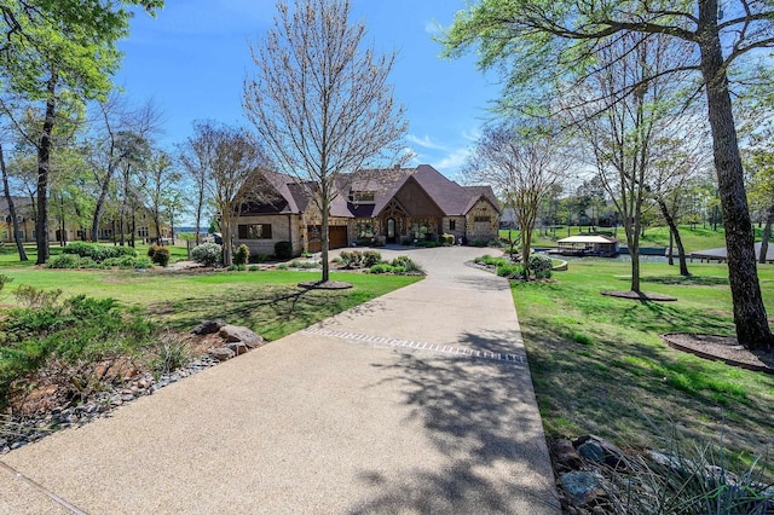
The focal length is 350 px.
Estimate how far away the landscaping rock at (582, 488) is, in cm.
248.8
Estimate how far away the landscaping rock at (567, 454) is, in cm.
288.5
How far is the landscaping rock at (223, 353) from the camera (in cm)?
520.5
